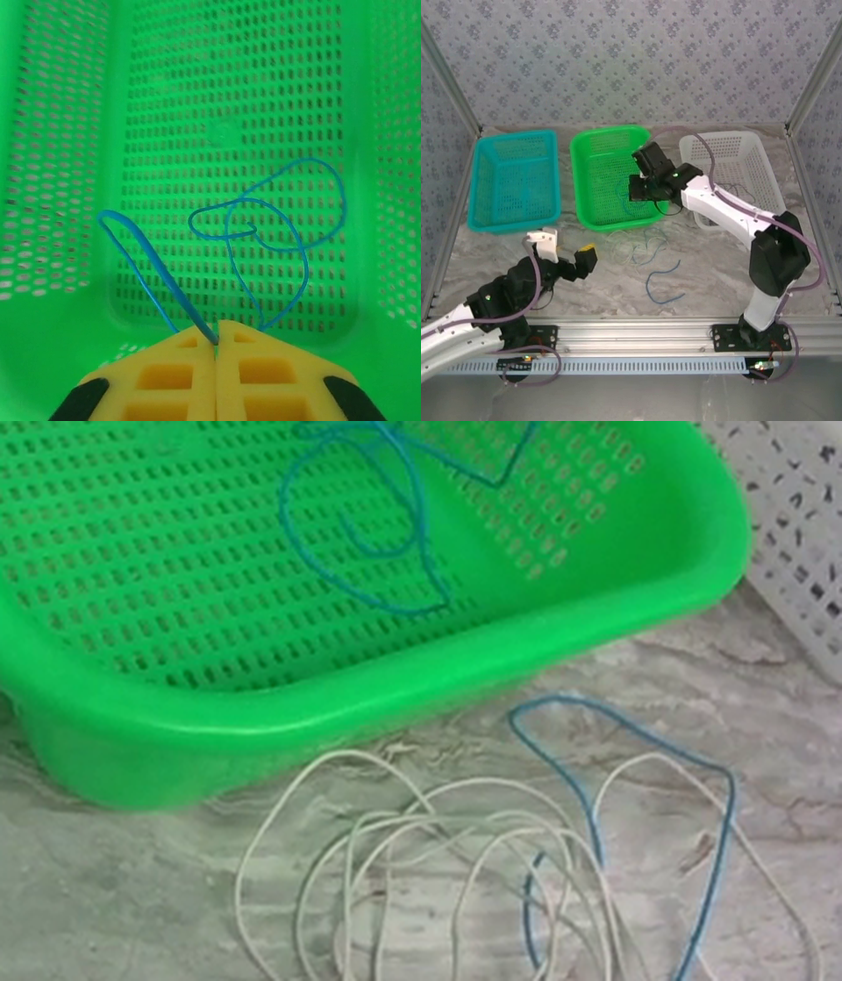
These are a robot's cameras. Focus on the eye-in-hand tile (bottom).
forward distance from the fingertips along the gripper's axis to the green basket at <310, 730> - 109 mm
the green basket at <310, 730> side relative to gripper (left/right) - left
